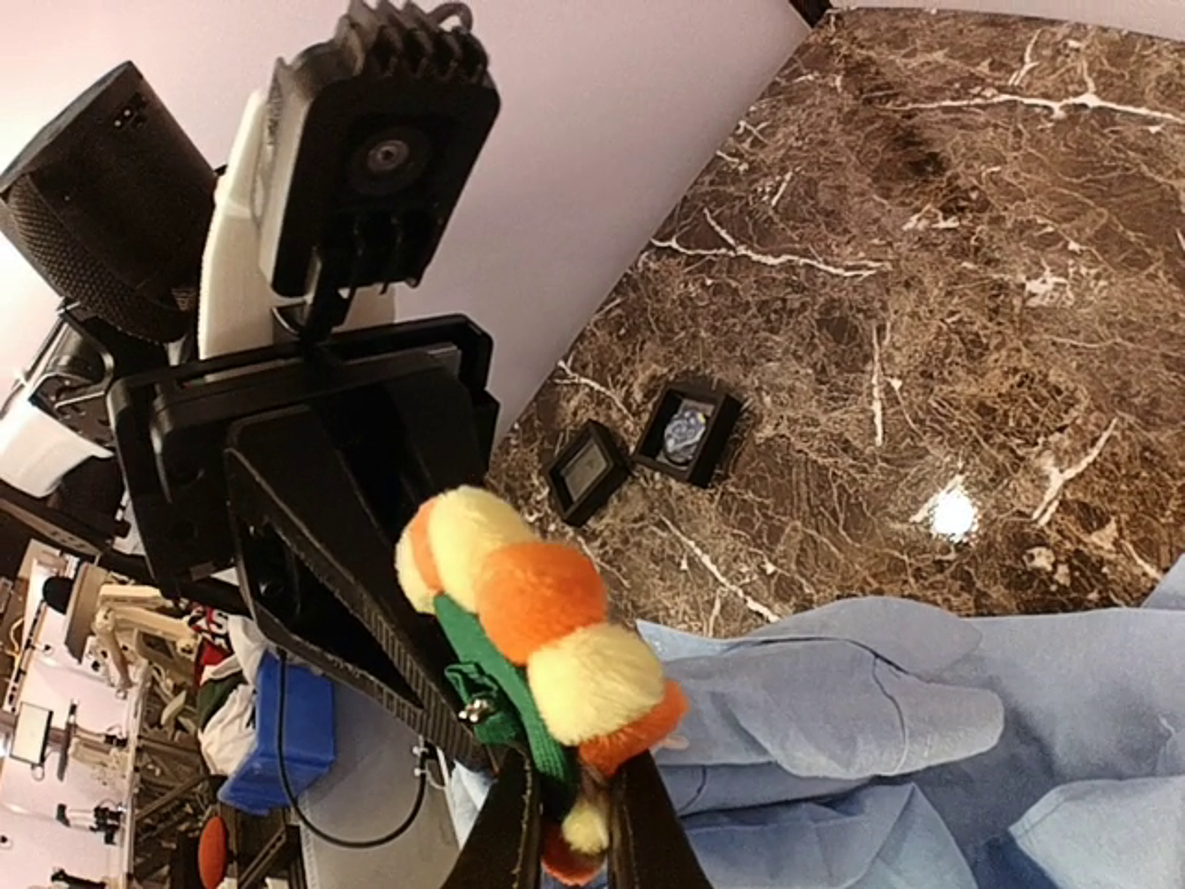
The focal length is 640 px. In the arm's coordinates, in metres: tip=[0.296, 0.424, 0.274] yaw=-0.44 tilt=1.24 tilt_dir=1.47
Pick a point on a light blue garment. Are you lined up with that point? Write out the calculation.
Light blue garment: at (878, 797)
Spot straight below the gripper: (577, 767)
Offset right in the picture: about -0.004 m
Offset up in the picture: about -0.003 m
Picture right, in the arm's axes = (cos(yaw), sin(yaw)) = (cos(-0.44), sin(-0.44)) = (0.905, -0.426)
Picture up, in the arm's axes = (-sin(yaw), cos(yaw)) = (0.426, 0.905)
Move = offset right * picture right + offset up * picture up = -0.004 * (0.905, -0.426) + (-0.003) * (0.426, 0.905) = (-0.005, -0.001) m
Target = tip + move = (0.296, 0.424) + (-0.005, -0.001) = (0.291, 0.423) m
Distance to move = sqrt((-0.005)^2 + (-0.001)^2) = 0.005 m
Lined up (within 0.02 m)? 0.005 < 0.02, so yes
